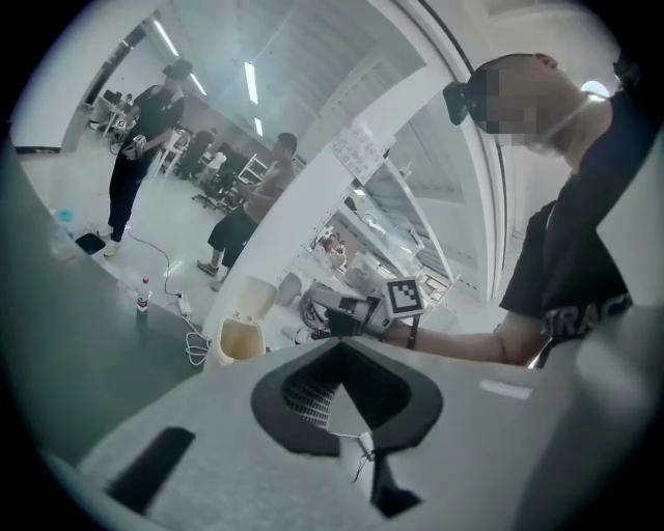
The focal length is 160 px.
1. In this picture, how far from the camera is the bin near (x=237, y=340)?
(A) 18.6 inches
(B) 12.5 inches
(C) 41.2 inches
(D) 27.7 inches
D
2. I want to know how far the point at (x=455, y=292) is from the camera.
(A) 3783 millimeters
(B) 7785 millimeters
A
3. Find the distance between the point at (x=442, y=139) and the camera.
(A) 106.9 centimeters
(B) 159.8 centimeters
A
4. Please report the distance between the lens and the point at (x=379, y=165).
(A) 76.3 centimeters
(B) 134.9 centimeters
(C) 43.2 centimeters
A
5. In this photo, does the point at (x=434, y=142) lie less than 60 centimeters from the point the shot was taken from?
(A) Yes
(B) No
B
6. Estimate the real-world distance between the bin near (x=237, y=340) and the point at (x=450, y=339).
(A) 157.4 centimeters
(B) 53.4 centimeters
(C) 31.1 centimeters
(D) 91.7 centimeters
D
